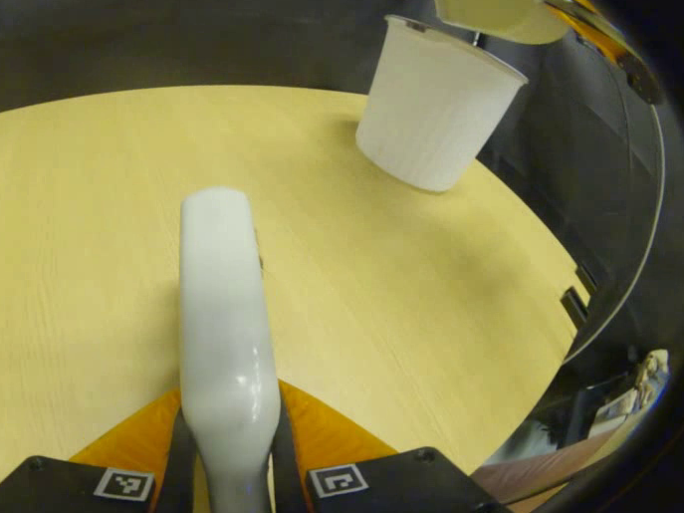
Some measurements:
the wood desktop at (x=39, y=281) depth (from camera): 16.3 cm.
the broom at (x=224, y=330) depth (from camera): 10.9 cm.
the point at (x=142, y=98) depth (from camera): 39.0 cm.
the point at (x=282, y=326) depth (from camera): 23.7 cm.
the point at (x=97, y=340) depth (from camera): 16.4 cm.
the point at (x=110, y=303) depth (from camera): 18.5 cm.
